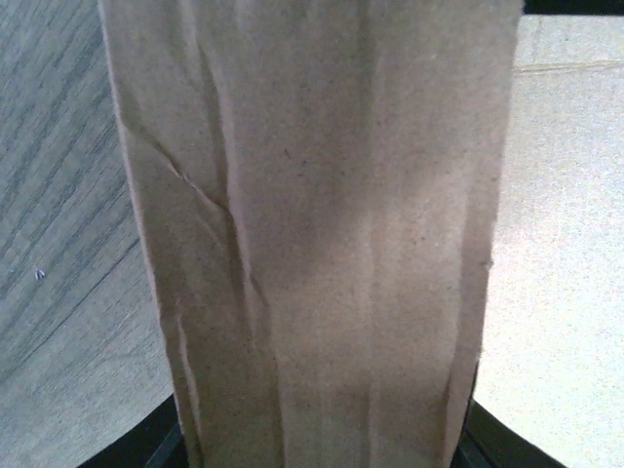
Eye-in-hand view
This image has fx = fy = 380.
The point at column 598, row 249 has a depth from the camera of one hundred thirty millimetres.
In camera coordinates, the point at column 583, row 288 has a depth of one hundred thirty-four millimetres.
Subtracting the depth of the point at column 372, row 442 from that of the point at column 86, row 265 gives one hundred two millimetres.
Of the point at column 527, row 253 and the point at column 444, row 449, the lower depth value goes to the point at column 444, row 449.
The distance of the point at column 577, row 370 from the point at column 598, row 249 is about forty-eight millimetres.
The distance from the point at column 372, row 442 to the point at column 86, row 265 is one hundred fifty millimetres.
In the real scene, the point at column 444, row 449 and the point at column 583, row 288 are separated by one hundred six millimetres, point to point.
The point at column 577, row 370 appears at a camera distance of one hundred forty-two millimetres.
